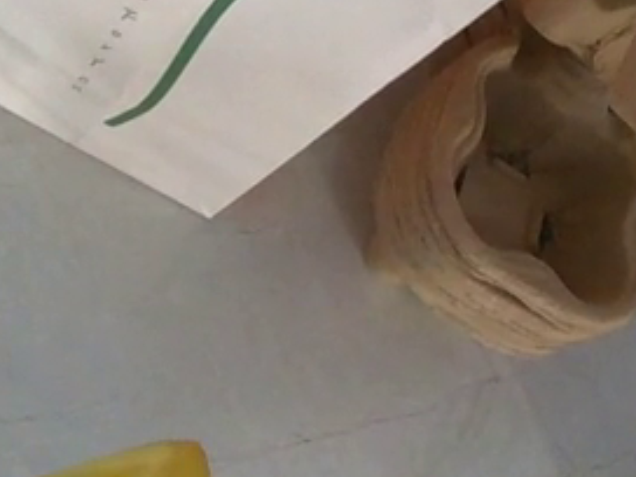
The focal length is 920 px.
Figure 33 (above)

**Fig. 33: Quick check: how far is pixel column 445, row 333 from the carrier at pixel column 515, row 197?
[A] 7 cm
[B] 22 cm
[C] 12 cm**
A

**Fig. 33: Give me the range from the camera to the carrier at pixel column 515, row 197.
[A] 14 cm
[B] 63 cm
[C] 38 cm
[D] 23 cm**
C

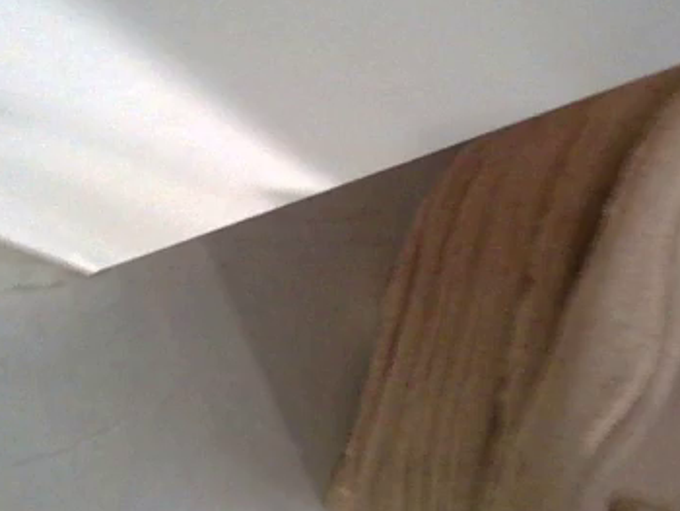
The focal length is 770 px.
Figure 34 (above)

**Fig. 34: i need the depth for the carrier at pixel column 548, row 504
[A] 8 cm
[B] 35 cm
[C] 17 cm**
A

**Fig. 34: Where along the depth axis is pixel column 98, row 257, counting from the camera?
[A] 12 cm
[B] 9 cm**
A

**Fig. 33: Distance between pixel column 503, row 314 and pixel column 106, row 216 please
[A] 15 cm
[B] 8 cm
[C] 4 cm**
A

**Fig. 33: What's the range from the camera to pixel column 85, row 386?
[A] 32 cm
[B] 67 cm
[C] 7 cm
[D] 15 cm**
A

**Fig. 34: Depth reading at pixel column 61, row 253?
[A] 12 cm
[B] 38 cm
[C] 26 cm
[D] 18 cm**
A

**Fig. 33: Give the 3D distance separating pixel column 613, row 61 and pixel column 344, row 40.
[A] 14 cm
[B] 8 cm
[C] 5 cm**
B

